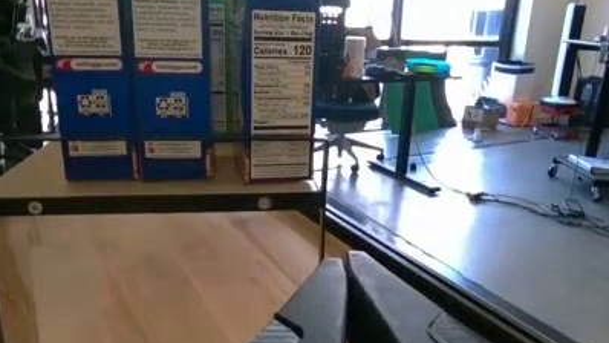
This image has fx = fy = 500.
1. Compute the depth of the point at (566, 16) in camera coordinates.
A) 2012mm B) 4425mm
B)
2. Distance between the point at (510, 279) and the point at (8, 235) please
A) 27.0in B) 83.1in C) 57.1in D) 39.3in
B)
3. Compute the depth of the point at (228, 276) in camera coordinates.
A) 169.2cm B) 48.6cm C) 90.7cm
B)
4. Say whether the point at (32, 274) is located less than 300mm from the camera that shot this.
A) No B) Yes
A)
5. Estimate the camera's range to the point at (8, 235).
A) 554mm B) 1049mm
A)
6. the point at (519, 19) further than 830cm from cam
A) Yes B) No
B)
